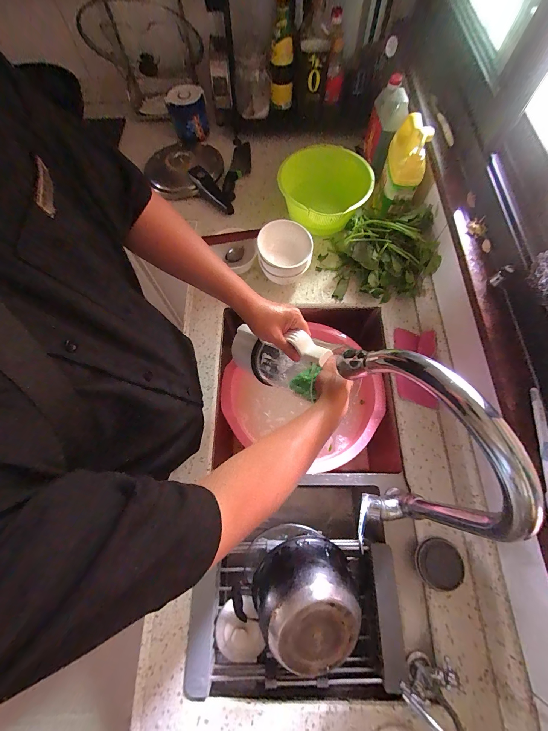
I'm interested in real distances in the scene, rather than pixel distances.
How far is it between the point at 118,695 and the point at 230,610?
30.8 cm

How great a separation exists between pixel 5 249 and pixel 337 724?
0.736m

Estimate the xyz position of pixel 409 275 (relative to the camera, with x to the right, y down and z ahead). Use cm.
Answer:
(32.1, -21.3, 68.0)

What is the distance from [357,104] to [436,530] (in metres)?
1.090

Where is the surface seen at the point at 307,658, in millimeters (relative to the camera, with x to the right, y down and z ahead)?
(51, 448, 440)

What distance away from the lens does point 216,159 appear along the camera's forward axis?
91.8 centimetres

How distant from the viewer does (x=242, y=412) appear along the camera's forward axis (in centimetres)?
73.5

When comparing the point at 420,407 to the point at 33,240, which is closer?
the point at 33,240

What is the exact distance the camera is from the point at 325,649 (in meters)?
0.443

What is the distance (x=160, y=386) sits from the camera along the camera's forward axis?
37.8 cm

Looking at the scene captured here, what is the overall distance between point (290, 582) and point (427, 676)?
0.864 feet

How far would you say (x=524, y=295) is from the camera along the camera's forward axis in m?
0.452

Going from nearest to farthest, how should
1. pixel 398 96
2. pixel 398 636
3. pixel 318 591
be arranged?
pixel 318 591 → pixel 398 636 → pixel 398 96

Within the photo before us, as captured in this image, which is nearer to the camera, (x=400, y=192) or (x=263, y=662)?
(x=263, y=662)

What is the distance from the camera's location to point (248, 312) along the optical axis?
1.533ft

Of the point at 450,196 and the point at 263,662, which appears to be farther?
the point at 450,196

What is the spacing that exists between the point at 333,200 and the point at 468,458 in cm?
71.5

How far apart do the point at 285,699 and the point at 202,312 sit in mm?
744

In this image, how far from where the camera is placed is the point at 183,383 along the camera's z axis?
1.444ft

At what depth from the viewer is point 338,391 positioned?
44.3cm

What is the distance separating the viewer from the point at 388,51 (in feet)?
2.382

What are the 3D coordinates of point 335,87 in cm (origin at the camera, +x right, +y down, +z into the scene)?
(18.1, -81.3, 84.3)

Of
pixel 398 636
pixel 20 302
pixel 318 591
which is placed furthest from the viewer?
pixel 398 636
